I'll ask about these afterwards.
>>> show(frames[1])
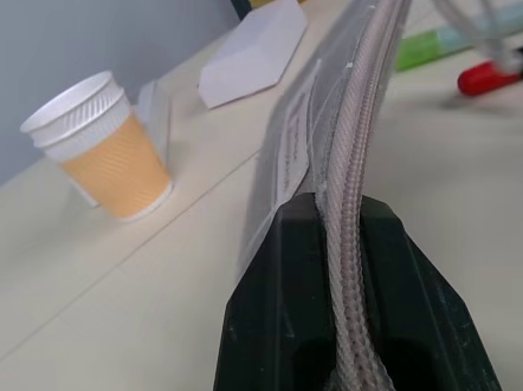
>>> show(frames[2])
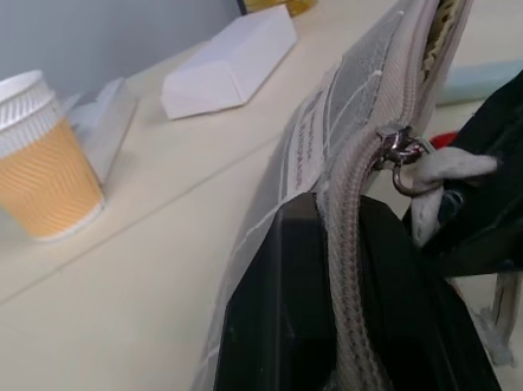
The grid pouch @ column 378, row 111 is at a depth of 9 centimeters.
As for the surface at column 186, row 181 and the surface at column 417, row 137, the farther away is the surface at column 186, row 181.
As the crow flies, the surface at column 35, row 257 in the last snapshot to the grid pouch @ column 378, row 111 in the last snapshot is 28 centimeters.
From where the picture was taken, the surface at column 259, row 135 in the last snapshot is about 35 centimeters away.
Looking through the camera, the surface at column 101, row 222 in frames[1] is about 39 centimeters away.
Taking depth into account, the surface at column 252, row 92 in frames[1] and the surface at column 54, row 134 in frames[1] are 20 centimeters apart.
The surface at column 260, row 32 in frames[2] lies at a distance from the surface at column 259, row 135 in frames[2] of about 15 centimeters.
